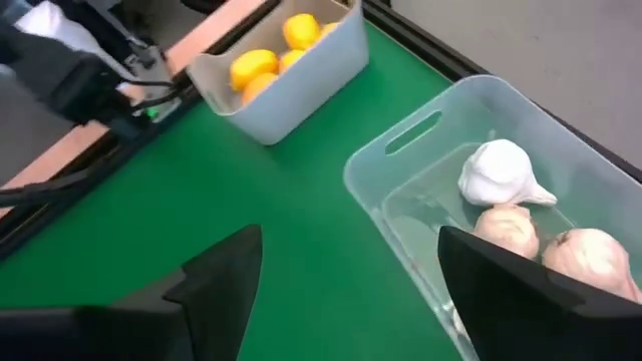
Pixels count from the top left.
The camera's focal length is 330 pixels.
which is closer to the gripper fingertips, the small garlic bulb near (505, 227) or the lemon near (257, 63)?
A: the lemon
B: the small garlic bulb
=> B
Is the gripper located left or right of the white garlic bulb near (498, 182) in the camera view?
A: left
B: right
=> A
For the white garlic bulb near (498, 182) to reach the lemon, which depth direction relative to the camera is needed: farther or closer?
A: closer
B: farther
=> B
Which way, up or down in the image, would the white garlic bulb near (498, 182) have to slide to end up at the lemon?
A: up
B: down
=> A
